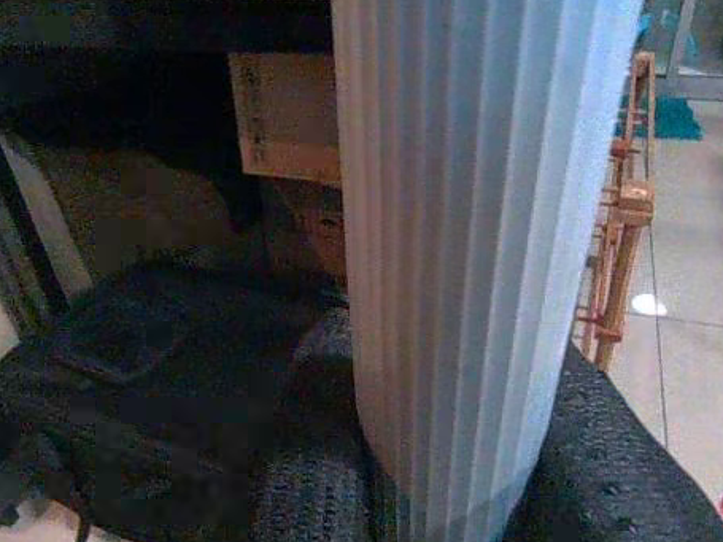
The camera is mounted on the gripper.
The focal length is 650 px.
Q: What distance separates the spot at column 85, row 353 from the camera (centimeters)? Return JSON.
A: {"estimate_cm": 93.4}
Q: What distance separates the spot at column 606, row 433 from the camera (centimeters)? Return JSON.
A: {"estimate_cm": 6.8}
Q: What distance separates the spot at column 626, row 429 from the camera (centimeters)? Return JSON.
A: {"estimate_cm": 6.8}
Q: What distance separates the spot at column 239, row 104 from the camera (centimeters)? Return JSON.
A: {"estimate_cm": 89.2}
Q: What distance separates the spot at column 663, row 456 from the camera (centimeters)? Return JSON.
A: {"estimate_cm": 6.6}
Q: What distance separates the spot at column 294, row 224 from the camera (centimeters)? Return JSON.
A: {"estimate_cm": 103.0}
